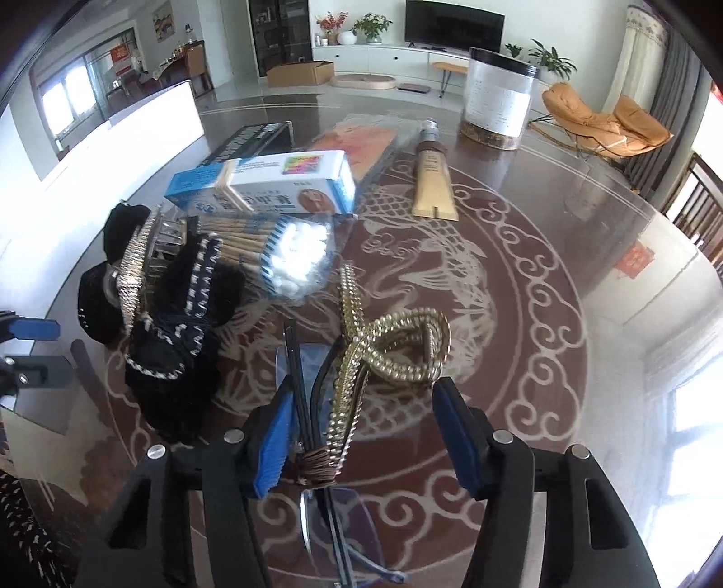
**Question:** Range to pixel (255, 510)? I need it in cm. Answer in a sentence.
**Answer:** The distance from the camera to pixel (255, 510) is 9.8 centimeters.

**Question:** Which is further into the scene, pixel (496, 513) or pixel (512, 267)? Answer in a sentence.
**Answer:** Between pixel (496, 513) and pixel (512, 267), the one lying at greater depth is pixel (512, 267).

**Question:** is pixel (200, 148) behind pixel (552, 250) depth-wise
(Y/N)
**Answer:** Y

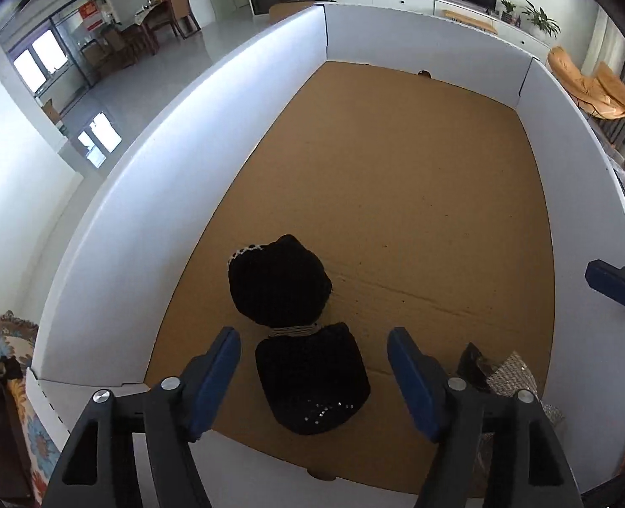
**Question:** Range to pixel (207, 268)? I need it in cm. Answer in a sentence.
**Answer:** The distance from the camera to pixel (207, 268) is 16.9 centimeters.

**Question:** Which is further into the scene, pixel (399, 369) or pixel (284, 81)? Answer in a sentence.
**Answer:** Between pixel (399, 369) and pixel (284, 81), the one lying at greater depth is pixel (284, 81).

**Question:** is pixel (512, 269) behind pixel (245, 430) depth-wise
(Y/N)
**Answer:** Y

